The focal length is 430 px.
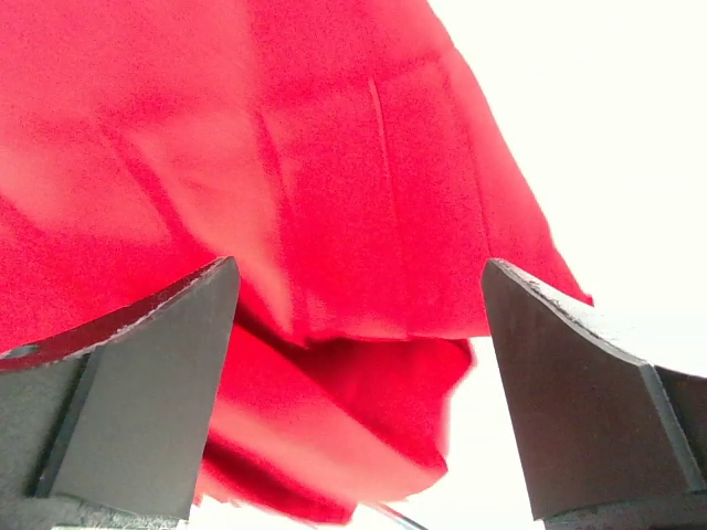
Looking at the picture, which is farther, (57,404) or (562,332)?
(562,332)

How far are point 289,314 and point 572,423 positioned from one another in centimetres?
16.9

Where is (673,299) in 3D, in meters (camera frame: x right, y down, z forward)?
(0.199, 0.020, 0.271)

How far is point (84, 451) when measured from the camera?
0.228 feet

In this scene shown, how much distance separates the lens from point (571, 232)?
0.32m

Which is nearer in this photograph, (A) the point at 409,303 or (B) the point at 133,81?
(B) the point at 133,81

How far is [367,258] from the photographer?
23.6 cm

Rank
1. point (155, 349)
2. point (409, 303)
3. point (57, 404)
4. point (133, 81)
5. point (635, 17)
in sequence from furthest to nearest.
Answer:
point (635, 17)
point (409, 303)
point (133, 81)
point (155, 349)
point (57, 404)

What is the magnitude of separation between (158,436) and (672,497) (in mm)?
97

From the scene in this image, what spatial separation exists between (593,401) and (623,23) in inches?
13.71

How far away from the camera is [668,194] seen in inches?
11.16

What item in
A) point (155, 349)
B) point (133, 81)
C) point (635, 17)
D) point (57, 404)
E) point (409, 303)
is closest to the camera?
point (57, 404)

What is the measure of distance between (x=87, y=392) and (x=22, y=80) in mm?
189

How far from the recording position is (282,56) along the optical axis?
20.0 centimetres

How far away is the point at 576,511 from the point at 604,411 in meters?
0.03

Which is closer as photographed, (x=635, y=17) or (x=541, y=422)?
(x=541, y=422)

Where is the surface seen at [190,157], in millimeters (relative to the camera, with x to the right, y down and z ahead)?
(-81, -53, 207)

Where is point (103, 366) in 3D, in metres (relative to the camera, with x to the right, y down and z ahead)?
(-0.044, 0.017, 0.073)

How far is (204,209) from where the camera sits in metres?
0.21

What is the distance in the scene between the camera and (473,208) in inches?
9.06

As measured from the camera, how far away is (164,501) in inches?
3.98

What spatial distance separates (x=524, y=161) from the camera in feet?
1.14

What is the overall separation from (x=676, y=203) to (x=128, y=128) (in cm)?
32.6
